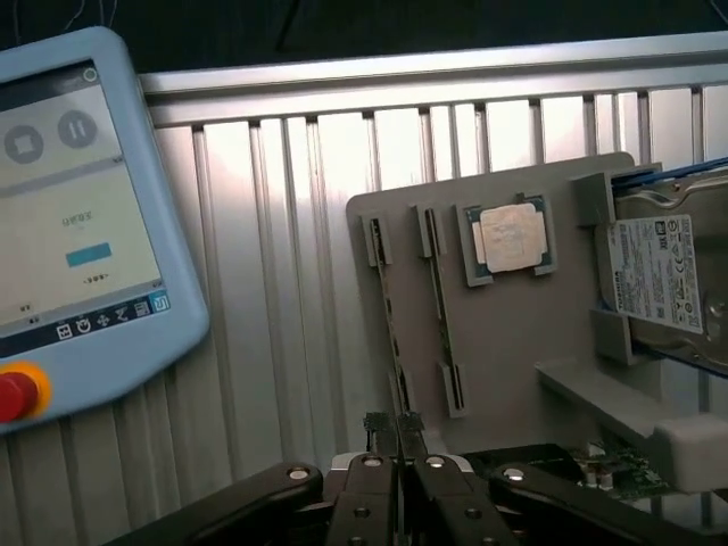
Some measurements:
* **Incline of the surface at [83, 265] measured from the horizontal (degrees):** 2°
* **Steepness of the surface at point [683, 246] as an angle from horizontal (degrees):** 90°
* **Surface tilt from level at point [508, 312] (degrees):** 1°
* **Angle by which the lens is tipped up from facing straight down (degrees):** 4°
